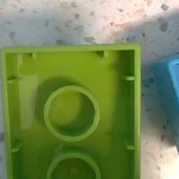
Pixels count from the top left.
By my estimate, the lime green lego at (72, 177) is 87 millimeters from the camera.
The distance between the camera and the spot at pixel (18, 50) comes out to 79 millimeters.
In camera coordinates, the spot at pixel (160, 152) has a depth of 111 millimeters.
The camera is separated from the spot at pixel (6, 6) by 107 millimeters.
From the spot at pixel (82, 129) to the lime green lego at (72, 177) it is 13 millimeters.
In camera coordinates, the spot at pixel (146, 35) has a depth of 109 millimeters.
In this image, the depth of the spot at pixel (122, 67) is roughly 85 millimeters.
The depth of the spot at pixel (108, 42) is 109 millimeters.
